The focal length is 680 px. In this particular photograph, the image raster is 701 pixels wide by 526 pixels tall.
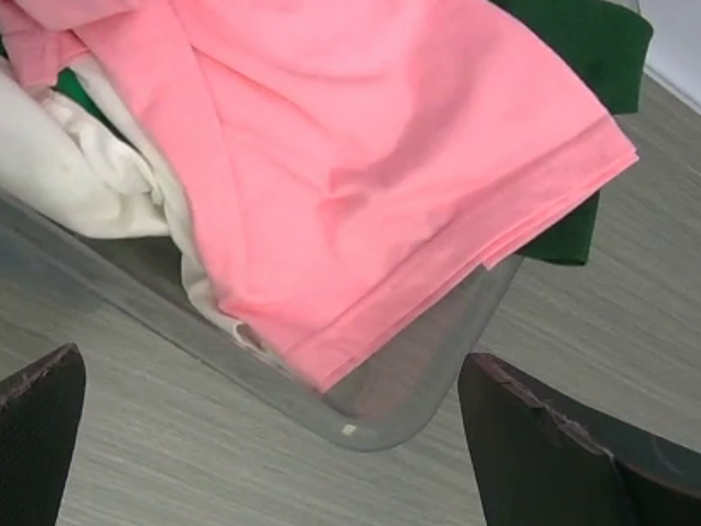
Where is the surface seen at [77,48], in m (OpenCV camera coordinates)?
(-0.130, -0.102, 0.312)

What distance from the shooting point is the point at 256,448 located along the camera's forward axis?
39.4cm

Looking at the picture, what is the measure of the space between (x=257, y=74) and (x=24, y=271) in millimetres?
162

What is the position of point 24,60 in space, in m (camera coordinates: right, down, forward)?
(-0.149, -0.093, 0.298)

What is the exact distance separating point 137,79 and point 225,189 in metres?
0.067

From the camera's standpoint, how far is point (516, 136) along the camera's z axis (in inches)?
13.97

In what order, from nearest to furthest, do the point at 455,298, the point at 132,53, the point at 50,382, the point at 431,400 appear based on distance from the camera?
the point at 50,382 → the point at 132,53 → the point at 431,400 → the point at 455,298

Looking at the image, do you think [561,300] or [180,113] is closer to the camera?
[180,113]

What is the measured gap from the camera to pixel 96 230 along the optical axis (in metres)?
0.330

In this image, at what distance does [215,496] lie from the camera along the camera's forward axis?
1.257 feet

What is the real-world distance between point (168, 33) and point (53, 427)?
0.246 metres

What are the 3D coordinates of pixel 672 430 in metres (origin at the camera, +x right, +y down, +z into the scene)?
(0.242, 0.127, 0.522)

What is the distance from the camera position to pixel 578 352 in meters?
0.490

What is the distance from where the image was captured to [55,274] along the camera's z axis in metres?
0.354

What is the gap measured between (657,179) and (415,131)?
0.848ft

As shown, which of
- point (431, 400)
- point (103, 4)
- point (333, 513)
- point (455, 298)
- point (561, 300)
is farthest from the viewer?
point (561, 300)

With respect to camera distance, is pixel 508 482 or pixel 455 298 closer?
pixel 508 482

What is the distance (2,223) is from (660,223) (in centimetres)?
45.5

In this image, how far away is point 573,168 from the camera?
0.356 meters

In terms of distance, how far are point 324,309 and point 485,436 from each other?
0.764 feet

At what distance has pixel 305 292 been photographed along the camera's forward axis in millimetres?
362

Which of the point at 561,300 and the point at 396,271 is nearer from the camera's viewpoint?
the point at 396,271

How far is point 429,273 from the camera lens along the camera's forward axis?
0.364m
